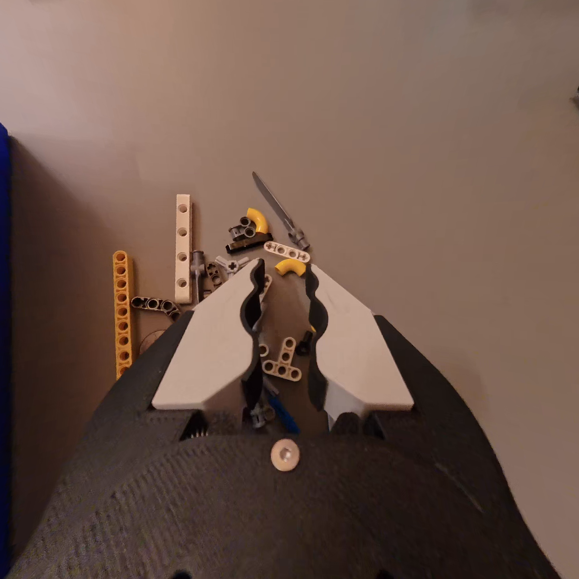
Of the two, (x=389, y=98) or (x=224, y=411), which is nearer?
(x=224, y=411)

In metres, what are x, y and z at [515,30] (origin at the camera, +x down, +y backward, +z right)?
(-0.277, -0.259, 0.241)

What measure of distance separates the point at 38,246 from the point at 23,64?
13.4 cm

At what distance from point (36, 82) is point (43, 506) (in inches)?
10.02

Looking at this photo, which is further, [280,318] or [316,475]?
[280,318]

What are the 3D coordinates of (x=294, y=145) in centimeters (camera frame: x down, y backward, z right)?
(-11.0, -18.6, 0.4)

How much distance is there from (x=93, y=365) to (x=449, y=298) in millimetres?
232

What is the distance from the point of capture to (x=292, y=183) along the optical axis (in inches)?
7.03

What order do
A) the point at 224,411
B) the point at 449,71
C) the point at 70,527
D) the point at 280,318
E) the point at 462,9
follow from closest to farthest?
the point at 70,527, the point at 224,411, the point at 280,318, the point at 449,71, the point at 462,9

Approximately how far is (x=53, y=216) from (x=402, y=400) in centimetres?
20.6

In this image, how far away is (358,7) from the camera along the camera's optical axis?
9.07 inches

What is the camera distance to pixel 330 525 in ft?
0.135

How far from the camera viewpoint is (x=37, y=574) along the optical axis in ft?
0.127

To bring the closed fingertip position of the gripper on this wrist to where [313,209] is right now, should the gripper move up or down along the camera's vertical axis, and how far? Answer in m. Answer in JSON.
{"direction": "up", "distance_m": 0.044}

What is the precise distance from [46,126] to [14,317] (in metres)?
0.125

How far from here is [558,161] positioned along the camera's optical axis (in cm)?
22.5

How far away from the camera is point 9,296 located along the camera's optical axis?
0.439 ft

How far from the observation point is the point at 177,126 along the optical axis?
17.4cm

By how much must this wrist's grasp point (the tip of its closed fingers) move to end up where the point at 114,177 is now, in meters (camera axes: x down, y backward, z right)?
(-0.059, -0.006, -0.114)

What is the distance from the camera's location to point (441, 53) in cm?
23.4

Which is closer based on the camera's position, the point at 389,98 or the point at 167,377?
the point at 167,377

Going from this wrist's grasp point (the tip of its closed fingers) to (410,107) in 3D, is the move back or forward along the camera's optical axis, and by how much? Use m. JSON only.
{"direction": "forward", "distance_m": 0.060}

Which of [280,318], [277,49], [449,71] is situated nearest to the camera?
[280,318]

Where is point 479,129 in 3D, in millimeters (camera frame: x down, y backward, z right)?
(-145, -220, 172)

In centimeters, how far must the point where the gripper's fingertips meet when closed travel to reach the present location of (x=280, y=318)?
3.4

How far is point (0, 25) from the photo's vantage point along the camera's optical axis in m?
0.169

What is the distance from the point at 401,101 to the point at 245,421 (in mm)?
279
